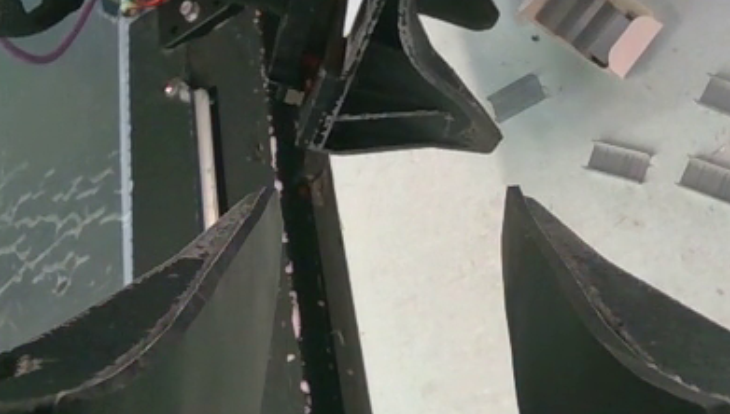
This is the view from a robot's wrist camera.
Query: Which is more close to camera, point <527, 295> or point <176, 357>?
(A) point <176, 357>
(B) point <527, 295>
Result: A
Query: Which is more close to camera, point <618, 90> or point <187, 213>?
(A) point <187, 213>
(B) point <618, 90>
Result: B
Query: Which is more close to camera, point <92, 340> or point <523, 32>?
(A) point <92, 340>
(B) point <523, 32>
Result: A
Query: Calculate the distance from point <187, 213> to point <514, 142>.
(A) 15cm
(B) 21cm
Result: B
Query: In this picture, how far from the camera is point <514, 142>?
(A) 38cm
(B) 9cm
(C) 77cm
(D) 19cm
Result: A
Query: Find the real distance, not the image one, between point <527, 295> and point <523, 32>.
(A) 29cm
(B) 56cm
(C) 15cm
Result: A
